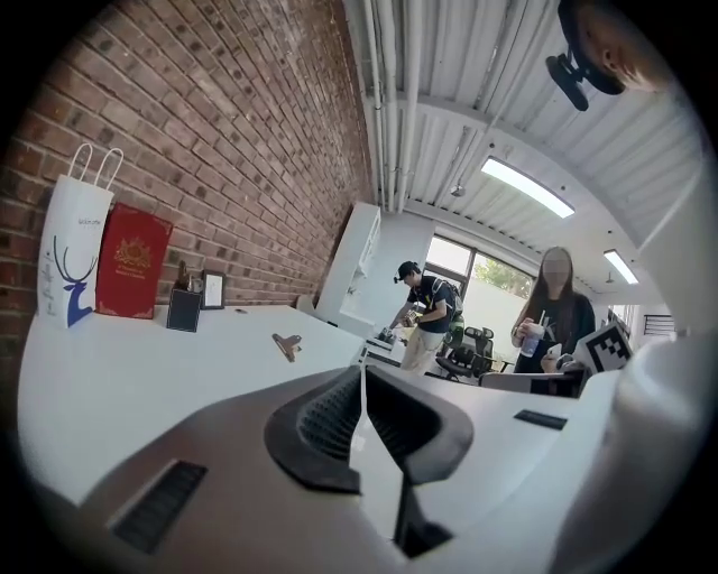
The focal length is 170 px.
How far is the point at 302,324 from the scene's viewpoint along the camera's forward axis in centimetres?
86.9

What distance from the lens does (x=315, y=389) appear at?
0.072 meters

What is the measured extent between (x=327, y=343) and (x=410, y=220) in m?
2.736

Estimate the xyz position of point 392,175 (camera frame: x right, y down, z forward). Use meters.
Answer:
(0.417, -1.354, 1.861)

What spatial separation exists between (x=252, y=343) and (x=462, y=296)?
3.245 meters

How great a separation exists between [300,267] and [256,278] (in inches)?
16.78

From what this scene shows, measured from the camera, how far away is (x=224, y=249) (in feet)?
1.910

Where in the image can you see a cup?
(532, 341)

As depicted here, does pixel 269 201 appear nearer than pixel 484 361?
Yes

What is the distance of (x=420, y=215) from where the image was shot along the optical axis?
2.821 metres

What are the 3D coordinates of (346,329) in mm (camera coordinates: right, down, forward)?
(-117, 423, 1575)

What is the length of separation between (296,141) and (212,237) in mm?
628

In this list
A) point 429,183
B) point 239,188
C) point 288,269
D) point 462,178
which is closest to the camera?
point 239,188

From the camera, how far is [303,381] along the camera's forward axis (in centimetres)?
8.0

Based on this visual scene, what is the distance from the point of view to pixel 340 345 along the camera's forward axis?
0.775 metres

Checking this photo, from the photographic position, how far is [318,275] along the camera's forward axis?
1.575 meters

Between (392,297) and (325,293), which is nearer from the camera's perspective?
(325,293)

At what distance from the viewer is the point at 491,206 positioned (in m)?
2.042
